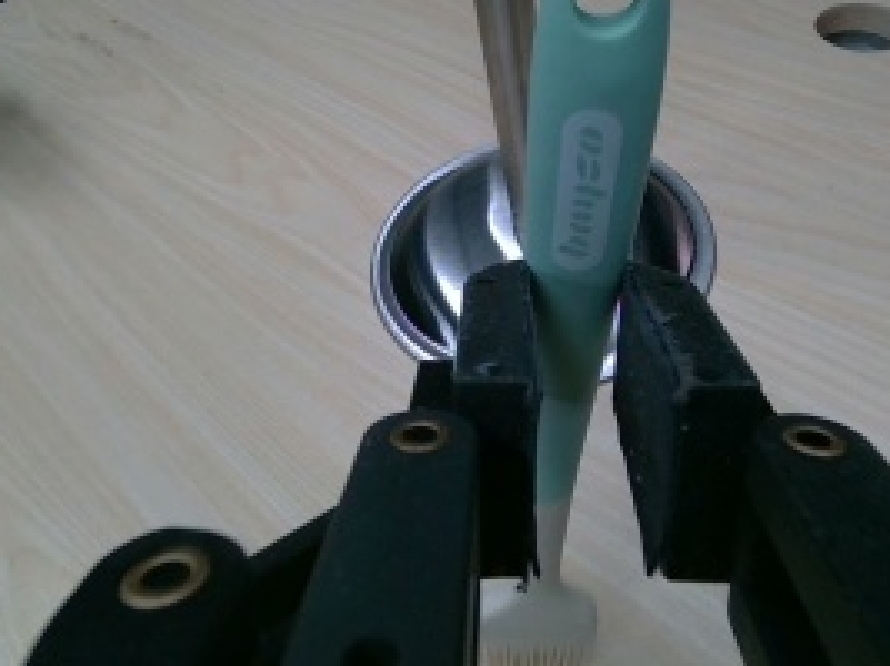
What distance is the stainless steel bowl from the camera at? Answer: 0.323 m
